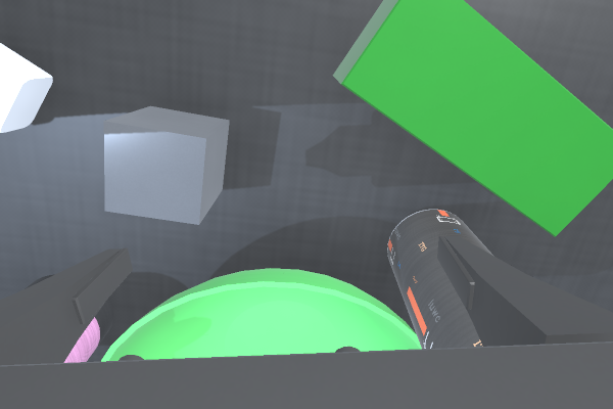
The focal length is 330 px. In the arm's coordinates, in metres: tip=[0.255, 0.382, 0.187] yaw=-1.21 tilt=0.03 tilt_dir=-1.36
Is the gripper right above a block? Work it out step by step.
Block: pixel (163, 164)
Where the gripper would land: (296, 165)
Gap right in the picture ≈ -0.056 m
Gap up in the picture ≈ 0.017 m
Picture right, in the arm's axes = (cos(yaw), sin(yaw)) = (cos(-1.21), sin(-1.21)) = (0.353, -0.936)
Picture up, in the arm's axes = (-sin(yaw), cos(yaw)) = (0.936, 0.353)
Move = gap right · picture right + gap up · picture up = -0.056 · (0.353, -0.936) + 0.017 · (0.936, 0.353) = (-0.004, 0.058) m
Goal = tip + move = (0.255, 0.382) + (-0.004, 0.058) = (0.251, 0.440) m
Length of the move = √((-0.004)² + 0.058²) = 0.058 m
Lined up (within 0.02 m)? 0.058 ≥ 0.02, so no
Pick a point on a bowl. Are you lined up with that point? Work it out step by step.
Bowl: pixel (265, 319)
Where the gripper would land: (296, 165)
Gap right in the picture ≈ -0.028 m
Gap up in the picture ≈ -0.107 m
Picture right, in the arm's axes = (cos(yaw), sin(yaw)) = (cos(-1.21), sin(-1.21)) = (0.353, -0.936)
Picture up, in the arm's axes = (-sin(yaw), cos(yaw)) = (0.936, 0.353)
Move = gap right · picture right + gap up · picture up = -0.028 · (0.353, -0.936) + (-0.107) · (0.936, 0.353) = (-0.110, -0.012) m
Goal = tip + move = (0.255, 0.382) + (-0.110, -0.012) = (0.145, 0.370) m
Length of the move = √((-0.110)² + (-0.012)²) = 0.111 m
Lined up (within 0.02 m)? 0.111 ≥ 0.02, so no
